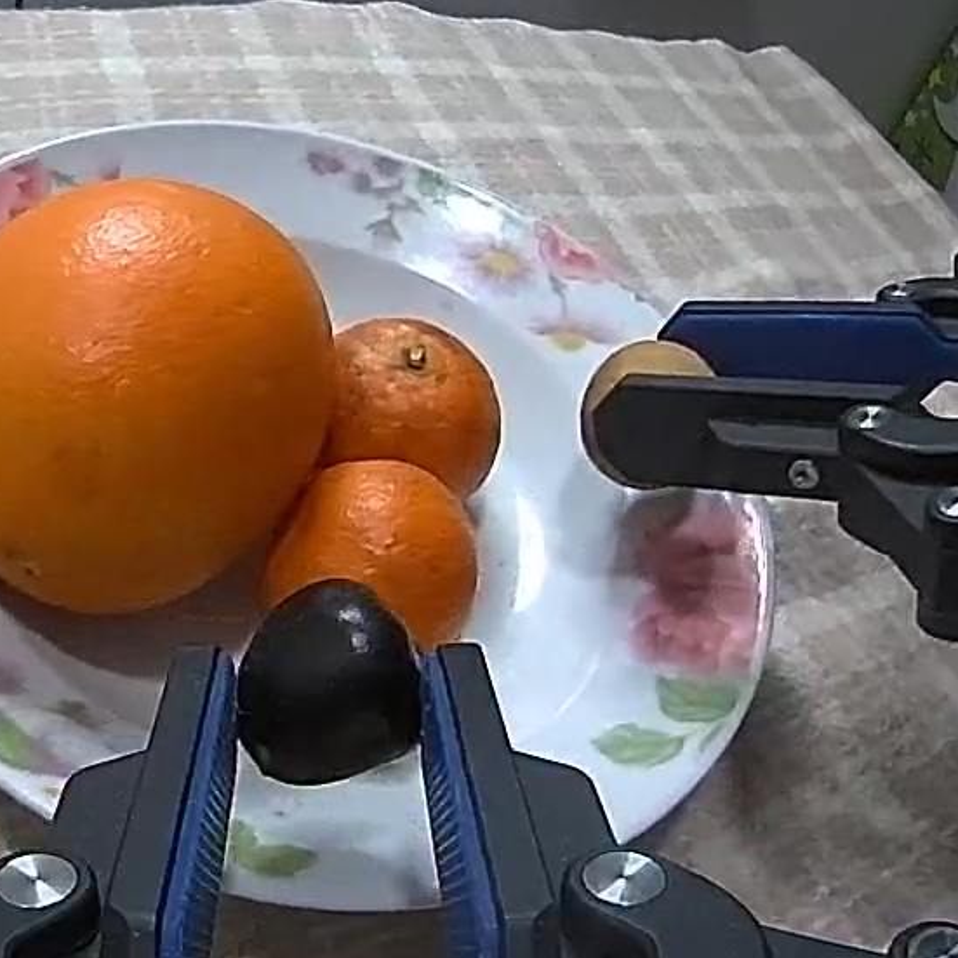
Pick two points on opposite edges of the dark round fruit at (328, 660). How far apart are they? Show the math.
True size ≈ 2.5 cm
Endpoints: (328, 581), (328, 785)
Size in the image = 785 − 581 = 204 px
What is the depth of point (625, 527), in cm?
20.7
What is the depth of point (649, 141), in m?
0.376
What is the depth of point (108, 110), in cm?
29.4
